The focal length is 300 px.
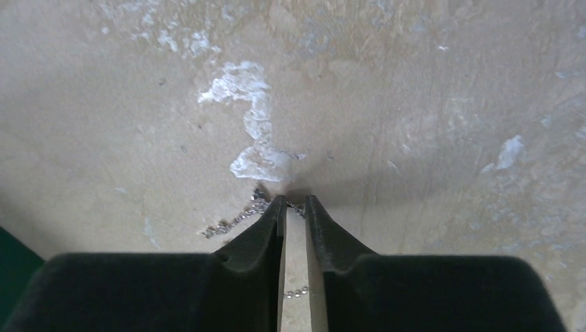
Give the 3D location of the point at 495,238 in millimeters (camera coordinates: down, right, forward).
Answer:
(34, 100, 151)

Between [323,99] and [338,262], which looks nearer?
[338,262]

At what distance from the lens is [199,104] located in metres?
0.138

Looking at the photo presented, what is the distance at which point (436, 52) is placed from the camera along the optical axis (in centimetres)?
12.1

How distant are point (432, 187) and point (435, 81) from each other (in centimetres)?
4.9

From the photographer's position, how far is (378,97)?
130mm

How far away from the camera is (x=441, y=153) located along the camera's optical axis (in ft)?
0.449

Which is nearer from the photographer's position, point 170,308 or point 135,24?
point 170,308

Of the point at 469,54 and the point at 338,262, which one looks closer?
the point at 338,262

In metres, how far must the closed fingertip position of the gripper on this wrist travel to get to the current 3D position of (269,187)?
0.015

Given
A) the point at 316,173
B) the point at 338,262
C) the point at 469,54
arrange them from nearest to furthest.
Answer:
the point at 338,262
the point at 469,54
the point at 316,173

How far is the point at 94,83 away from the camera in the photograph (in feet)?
0.457

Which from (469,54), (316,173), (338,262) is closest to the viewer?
(338,262)

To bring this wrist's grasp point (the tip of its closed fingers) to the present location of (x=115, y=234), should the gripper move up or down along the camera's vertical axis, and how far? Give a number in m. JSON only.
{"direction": "down", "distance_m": 0.021}

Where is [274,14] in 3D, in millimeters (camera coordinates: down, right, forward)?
(-64, -10, 121)

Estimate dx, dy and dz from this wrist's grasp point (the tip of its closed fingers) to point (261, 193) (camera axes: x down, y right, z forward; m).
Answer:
(-0.004, -0.017, 0.004)

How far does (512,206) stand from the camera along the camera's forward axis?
144mm

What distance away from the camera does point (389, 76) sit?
4.97 inches

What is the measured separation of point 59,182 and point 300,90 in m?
0.141

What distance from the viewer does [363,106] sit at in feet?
0.433

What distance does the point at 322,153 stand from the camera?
0.142 metres

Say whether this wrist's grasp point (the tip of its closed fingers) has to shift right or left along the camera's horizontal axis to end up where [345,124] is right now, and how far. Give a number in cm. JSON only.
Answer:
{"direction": "right", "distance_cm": 2.3}

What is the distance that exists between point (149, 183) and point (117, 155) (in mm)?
21

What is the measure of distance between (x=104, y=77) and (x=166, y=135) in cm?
3.7

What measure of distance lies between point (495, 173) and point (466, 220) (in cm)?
2.7

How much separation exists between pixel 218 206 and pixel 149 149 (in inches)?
1.75

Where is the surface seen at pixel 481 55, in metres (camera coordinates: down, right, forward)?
(-0.047, 0.074, 0.120)
